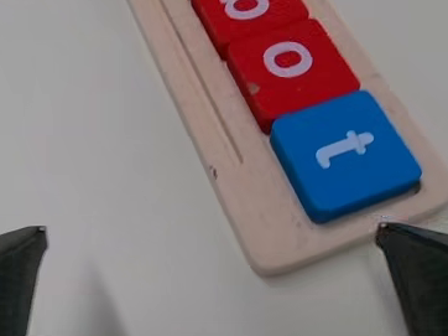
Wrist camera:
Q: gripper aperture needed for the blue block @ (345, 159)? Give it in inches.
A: about 1.2 inches
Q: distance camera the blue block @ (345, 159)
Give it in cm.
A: about 12.7 centimetres
